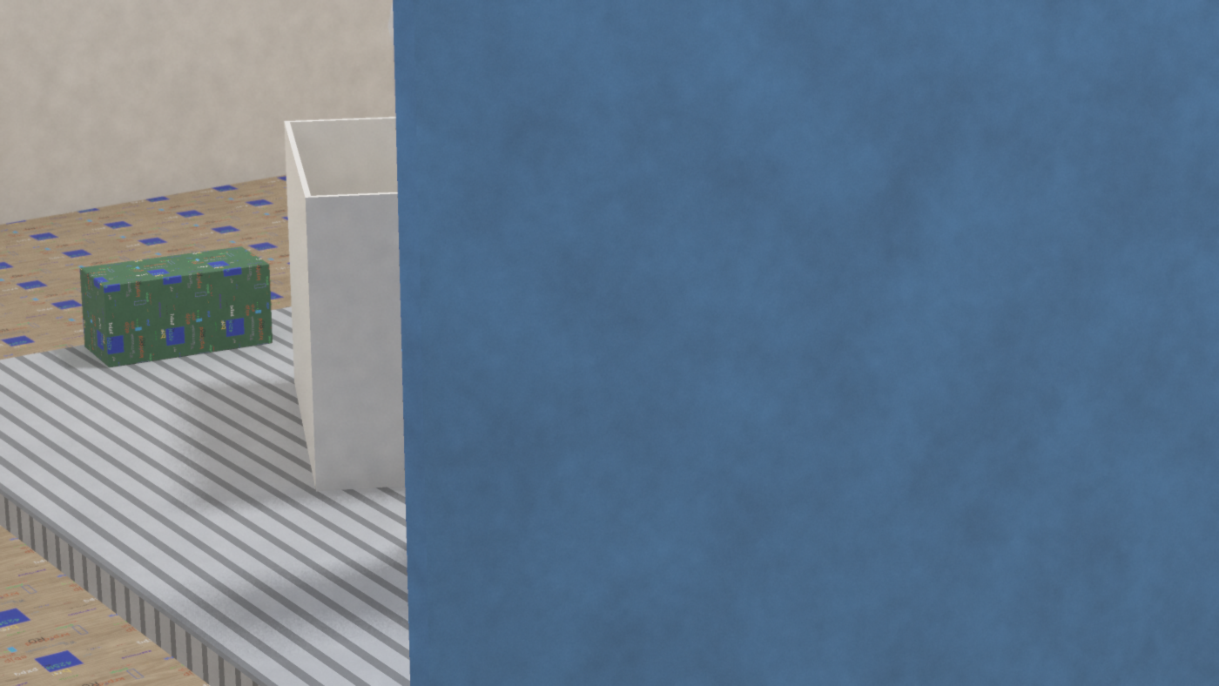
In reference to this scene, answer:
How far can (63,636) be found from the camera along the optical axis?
11.056 ft

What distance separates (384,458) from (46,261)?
3.541 meters

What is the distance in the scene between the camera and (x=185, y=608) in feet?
5.294

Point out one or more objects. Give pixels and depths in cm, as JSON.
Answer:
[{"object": "box", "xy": [176, 306], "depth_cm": 211.7}]

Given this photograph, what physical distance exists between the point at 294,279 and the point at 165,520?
276 mm

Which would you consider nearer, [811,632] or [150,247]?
[811,632]

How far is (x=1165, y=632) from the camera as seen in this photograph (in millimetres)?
1654

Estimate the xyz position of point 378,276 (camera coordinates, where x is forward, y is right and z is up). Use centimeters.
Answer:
(178.2, -16.5, 4.7)

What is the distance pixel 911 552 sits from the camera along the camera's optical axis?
1.495 m

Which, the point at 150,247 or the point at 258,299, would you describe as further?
the point at 150,247

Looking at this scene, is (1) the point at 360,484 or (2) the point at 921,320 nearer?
(2) the point at 921,320

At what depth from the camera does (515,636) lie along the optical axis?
1.334 metres

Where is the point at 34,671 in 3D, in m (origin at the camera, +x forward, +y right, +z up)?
(3.263, -0.751, -0.429)

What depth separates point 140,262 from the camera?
215.2 cm

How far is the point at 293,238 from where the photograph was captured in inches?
76.62

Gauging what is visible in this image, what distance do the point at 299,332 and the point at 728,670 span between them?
2.068ft

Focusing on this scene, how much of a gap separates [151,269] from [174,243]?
3267mm

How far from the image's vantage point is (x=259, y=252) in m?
5.273
